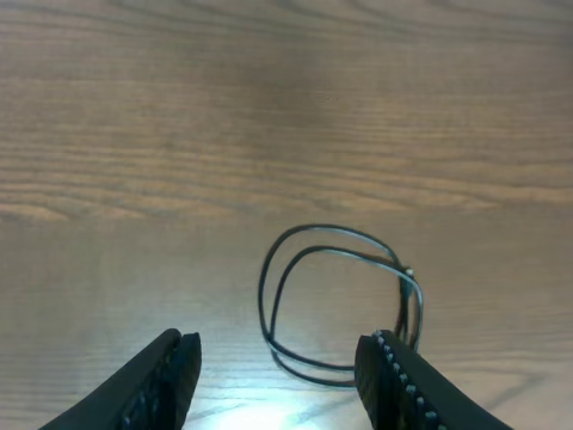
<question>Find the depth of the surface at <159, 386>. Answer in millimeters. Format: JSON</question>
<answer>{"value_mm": 65}</answer>
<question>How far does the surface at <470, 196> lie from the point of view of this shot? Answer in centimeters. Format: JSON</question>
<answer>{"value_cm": 42.2}</answer>
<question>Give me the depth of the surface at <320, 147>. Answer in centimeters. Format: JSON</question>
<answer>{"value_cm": 40.8}</answer>
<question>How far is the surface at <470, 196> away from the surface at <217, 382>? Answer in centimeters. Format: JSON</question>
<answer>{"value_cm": 32.5}</answer>
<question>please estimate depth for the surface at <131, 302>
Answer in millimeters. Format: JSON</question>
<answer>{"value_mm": 365}</answer>
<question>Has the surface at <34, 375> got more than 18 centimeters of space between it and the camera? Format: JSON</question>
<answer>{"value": true}</answer>
